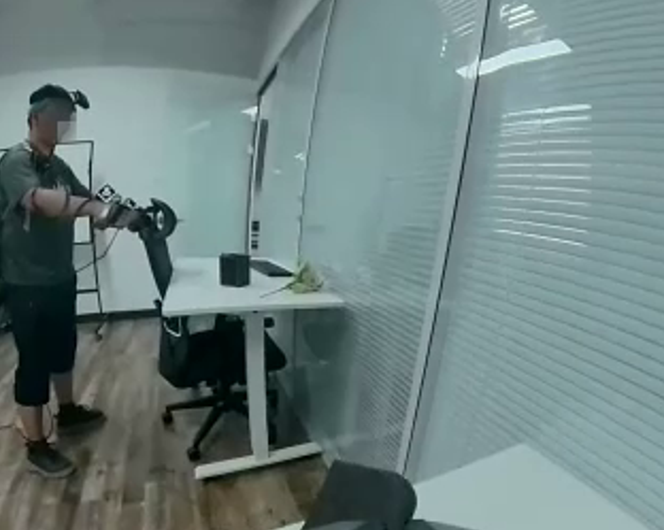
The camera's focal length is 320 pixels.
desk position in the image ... (554, 505)
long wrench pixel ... No long wrench in view.
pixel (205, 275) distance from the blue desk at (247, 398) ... Blue desk not found.
